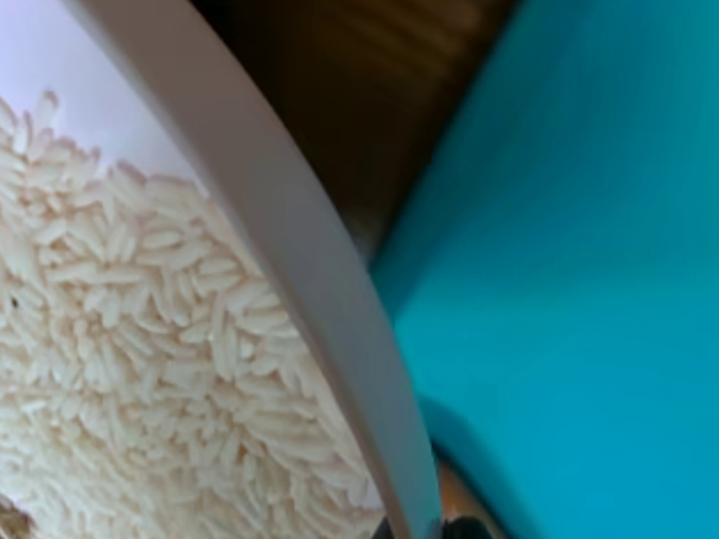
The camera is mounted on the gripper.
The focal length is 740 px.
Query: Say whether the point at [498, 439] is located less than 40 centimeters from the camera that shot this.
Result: Yes
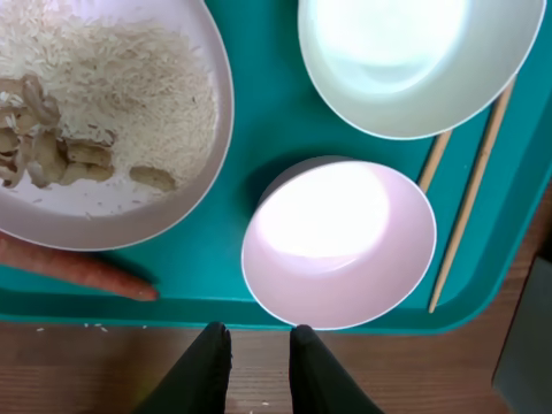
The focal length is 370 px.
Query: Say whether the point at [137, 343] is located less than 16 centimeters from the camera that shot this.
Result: No
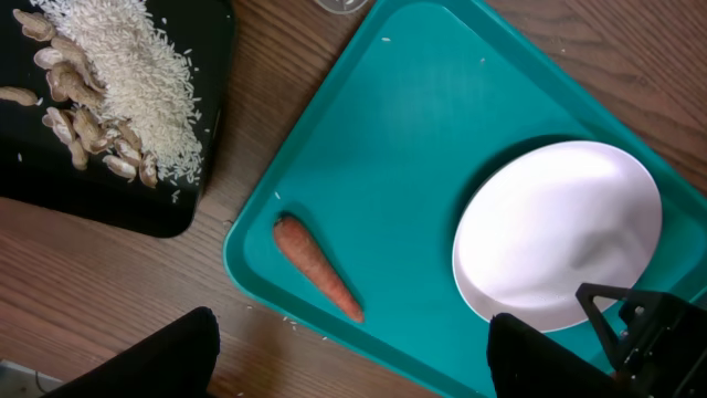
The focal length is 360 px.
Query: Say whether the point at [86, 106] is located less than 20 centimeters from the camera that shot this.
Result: No
